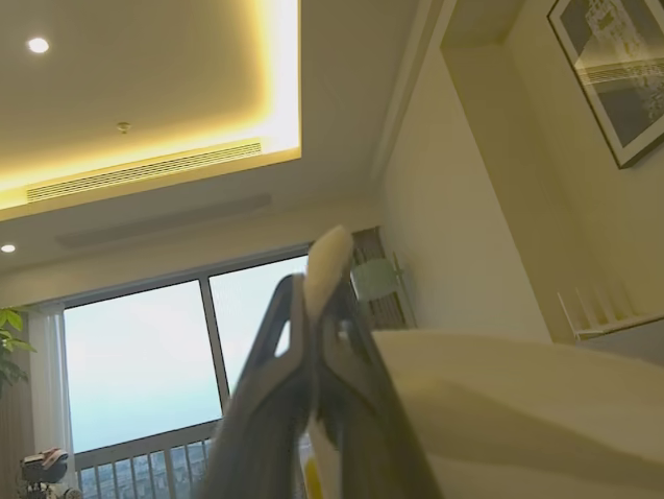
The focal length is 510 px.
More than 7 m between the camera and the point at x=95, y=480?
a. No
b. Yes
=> a
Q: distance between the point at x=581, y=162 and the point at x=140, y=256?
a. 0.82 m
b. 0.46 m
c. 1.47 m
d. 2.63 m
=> d
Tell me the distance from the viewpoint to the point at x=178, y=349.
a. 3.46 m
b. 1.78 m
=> a
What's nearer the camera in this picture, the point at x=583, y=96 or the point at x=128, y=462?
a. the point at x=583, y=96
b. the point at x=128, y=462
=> a
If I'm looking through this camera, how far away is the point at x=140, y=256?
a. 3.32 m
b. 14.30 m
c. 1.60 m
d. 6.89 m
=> a
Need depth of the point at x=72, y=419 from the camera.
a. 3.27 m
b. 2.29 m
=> a
